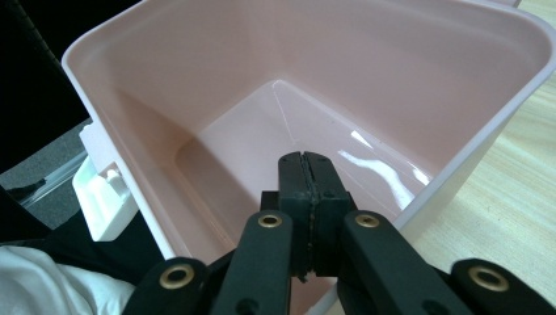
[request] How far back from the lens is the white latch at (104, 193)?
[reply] I'd estimate 5.4 inches.
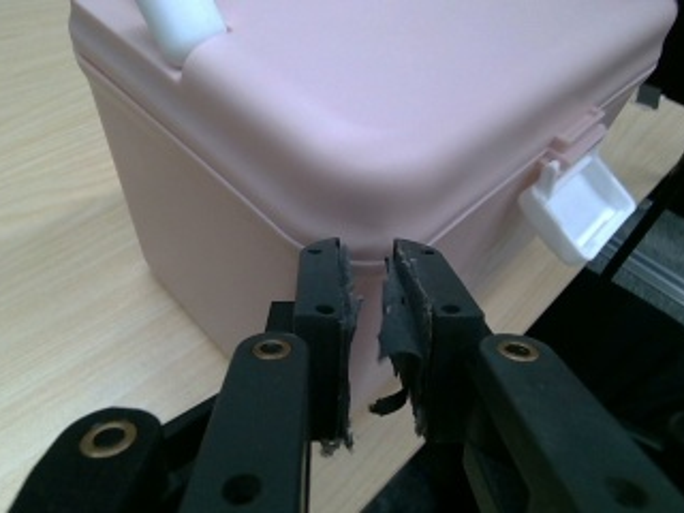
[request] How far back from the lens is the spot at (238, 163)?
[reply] I'd estimate 4.6 inches.
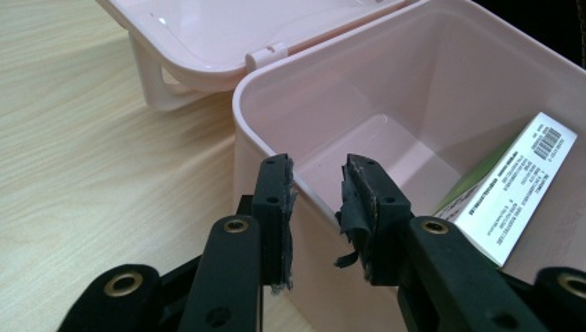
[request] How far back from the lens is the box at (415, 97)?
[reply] I'd estimate 11.0 inches.
